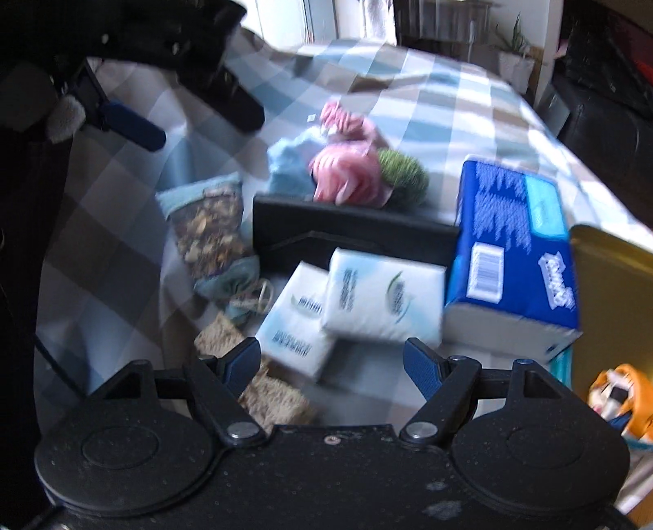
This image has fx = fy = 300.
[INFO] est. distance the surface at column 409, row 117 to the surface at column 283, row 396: 15.9 in
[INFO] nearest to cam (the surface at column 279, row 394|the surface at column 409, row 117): The surface at column 279, row 394
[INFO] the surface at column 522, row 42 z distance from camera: 28.7 in
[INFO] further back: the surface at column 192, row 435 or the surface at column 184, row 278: The surface at column 184, row 278
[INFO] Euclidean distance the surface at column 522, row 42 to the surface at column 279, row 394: 51.3 in
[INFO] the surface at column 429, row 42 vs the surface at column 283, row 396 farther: The surface at column 429, row 42
